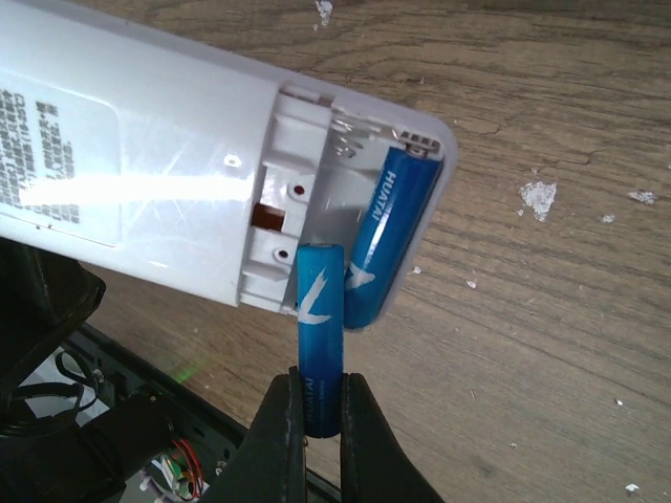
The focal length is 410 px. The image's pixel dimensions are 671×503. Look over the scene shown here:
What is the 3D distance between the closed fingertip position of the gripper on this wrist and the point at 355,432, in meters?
0.03

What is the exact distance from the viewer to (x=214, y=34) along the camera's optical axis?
27.9cm

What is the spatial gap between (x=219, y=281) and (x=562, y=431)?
22.7cm

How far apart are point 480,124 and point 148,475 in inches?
18.76

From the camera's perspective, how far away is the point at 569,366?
219 millimetres

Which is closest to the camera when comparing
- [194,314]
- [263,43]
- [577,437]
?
[577,437]

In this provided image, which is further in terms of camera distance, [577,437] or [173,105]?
[577,437]

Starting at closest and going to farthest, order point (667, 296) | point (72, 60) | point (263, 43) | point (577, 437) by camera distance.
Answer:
point (72, 60) < point (667, 296) < point (577, 437) < point (263, 43)

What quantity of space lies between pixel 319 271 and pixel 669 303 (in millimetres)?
195

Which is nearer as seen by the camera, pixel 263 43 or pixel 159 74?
pixel 159 74

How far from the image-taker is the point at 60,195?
82 millimetres

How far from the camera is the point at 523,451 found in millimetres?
241

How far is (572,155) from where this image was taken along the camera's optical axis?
0.20m

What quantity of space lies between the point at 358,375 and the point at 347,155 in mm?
47

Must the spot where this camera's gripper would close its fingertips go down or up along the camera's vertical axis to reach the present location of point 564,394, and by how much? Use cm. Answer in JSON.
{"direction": "down", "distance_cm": 4.4}

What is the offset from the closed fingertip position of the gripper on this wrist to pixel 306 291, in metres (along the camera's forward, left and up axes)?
(-0.010, 0.007, 0.026)

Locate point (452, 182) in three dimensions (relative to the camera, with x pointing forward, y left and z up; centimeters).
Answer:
(22.6, -6.6, 3.8)

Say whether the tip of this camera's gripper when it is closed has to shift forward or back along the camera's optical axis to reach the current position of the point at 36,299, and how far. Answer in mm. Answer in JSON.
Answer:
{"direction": "forward", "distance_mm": 36}

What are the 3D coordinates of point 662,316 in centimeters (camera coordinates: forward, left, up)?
(19.4, -15.7, -3.1)

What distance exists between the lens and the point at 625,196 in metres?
0.19

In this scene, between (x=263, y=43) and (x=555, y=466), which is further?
(x=263, y=43)

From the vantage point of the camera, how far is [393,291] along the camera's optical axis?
0.09m

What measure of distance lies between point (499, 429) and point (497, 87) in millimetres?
196

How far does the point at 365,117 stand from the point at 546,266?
178mm

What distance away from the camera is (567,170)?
0.20 metres

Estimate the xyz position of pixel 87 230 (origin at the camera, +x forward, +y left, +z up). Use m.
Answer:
(0.086, 0.052, 0.005)

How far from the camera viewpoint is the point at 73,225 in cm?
8.6
